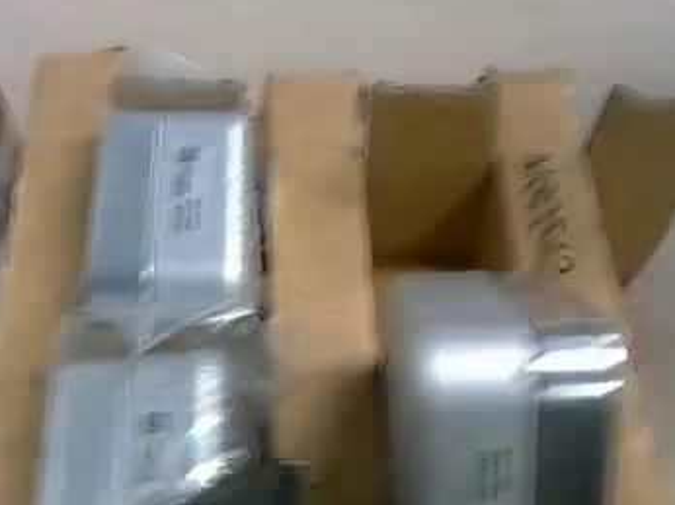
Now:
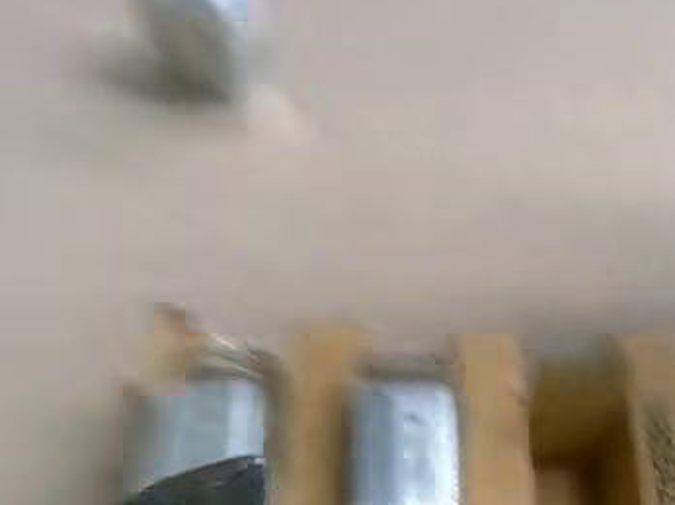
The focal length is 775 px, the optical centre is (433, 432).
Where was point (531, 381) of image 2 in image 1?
[369, 124]
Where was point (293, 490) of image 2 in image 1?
[14, 260]
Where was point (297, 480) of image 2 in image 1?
[21, 248]
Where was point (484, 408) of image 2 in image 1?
[301, 158]
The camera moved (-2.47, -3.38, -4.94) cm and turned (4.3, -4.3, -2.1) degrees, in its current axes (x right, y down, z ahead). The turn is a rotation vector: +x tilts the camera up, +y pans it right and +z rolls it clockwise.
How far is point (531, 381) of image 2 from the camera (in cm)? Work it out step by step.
Same point in image 1: (369, 124)
Lens distortion: small
Without the rotation = (369, 124) rotated by (-4.3, 4.3, 2.1) degrees = (438, 189)
Parallax in y = 189 - 381 = -192 px
Pixels from centre = 189 - 432 = -243 px
Depth = (focal length × move down - pixels from centre × move ahead) / parallax = (775 × (-3.38) - (-243) × (-4.94)) / (-192) = (-2619.5 - 1200.42) / (-192) = -3819.92 / (-192) = 19.9 cm
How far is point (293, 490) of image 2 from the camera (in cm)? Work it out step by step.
Same point in image 1: (14, 260)
Lens distortion: small
Without the rotation = (14, 260) rotated by (-4.3, 4.3, 2.1) degrees = (97, 312)
Parallax in x = 97 - 293 = -196 px
Pixels from centre = 97 - 433 = -336 px
Depth = (focal length × move right - pixels from centre × move ahead) / parallax = (775 × (-2.47) - (-336) × (-4.94)) / (-196) = (-1914.25 - 1659.84) / (-196) = -3574.09 / (-196) = 18.2 cm
